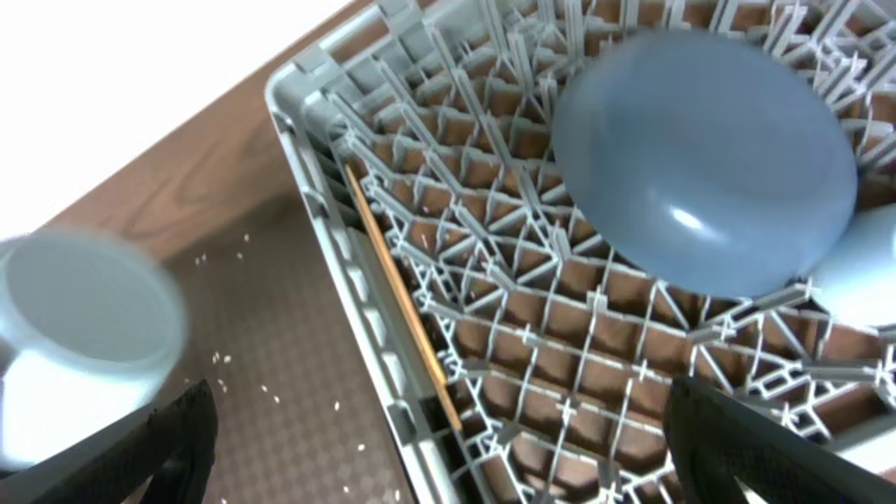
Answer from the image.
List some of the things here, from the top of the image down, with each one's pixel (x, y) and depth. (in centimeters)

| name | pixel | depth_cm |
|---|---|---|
| grey dish rack | [437, 101] | 46.9 |
| blue bowl | [704, 160] | 25.5 |
| white cup | [856, 282] | 25.4 |
| wooden chopstick | [419, 333] | 39.3 |

